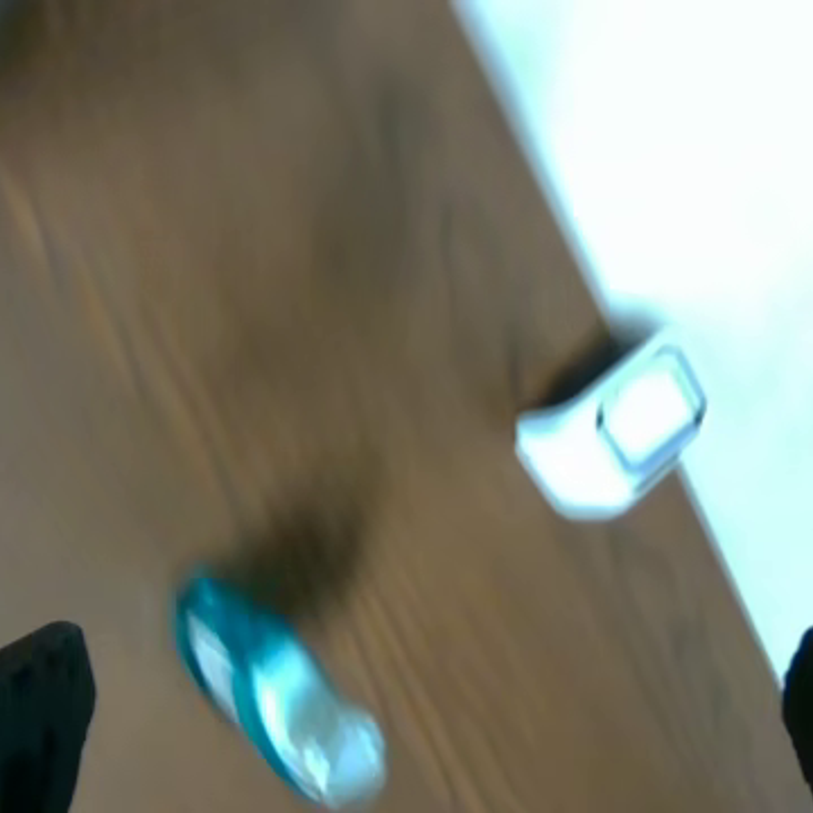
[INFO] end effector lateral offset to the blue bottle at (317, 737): 0.050 m left
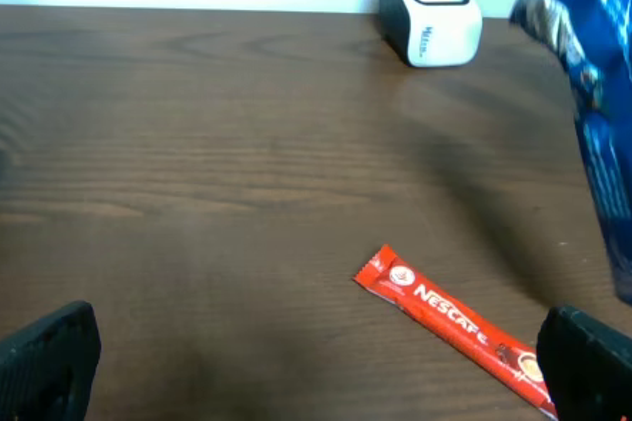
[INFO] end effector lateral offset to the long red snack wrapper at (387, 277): 0.044 m right
